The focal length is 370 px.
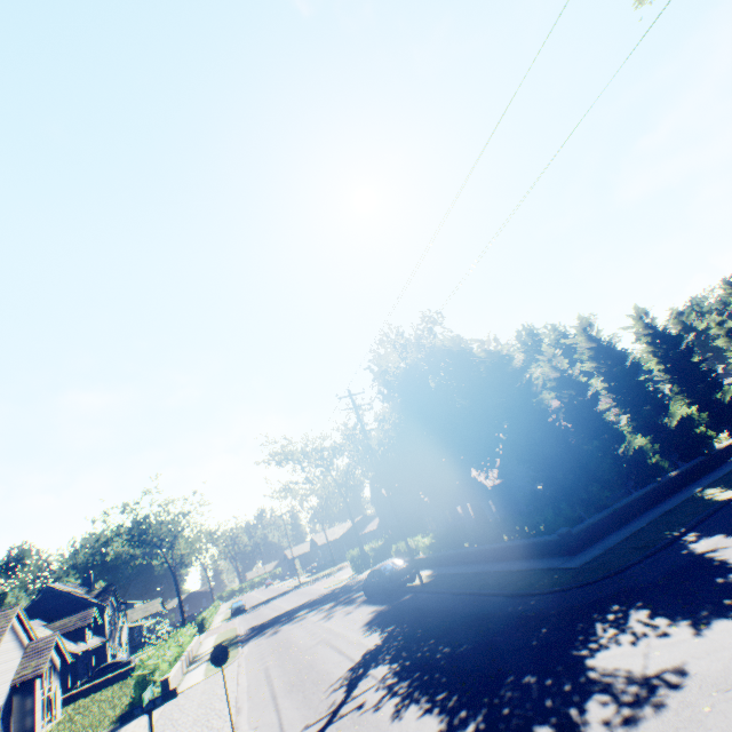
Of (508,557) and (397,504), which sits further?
(397,504)

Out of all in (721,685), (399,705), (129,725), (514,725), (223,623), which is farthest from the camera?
(223,623)

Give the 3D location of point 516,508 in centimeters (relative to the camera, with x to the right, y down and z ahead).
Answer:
(1253, 1187, 3050)

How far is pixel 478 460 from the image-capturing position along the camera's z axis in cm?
2153

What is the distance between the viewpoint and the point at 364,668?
38.1 ft

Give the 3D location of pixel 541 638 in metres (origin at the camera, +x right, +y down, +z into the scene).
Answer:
(4.23, 6.57, 8.81)

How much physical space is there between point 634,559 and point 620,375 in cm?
1416

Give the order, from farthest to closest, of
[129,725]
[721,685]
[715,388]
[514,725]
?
[715,388], [129,725], [514,725], [721,685]

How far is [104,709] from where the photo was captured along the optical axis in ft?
72.0

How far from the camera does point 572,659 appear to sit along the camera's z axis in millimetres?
7449

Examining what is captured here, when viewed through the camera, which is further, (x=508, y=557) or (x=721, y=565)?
(x=508, y=557)

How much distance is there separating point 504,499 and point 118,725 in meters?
27.7

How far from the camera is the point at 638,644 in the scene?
7039mm

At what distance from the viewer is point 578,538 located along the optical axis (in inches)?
574

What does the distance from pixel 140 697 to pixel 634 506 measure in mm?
26182

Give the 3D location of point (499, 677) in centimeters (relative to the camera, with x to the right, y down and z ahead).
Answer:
(287, 672, 789)

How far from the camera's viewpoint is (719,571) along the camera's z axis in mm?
8523

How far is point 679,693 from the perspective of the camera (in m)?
5.46

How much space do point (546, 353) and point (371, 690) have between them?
60.8 feet

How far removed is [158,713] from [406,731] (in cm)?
1599

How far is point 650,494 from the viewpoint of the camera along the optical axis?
16797 millimetres

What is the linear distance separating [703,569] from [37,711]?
3714 cm

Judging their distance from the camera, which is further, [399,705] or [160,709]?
[160,709]
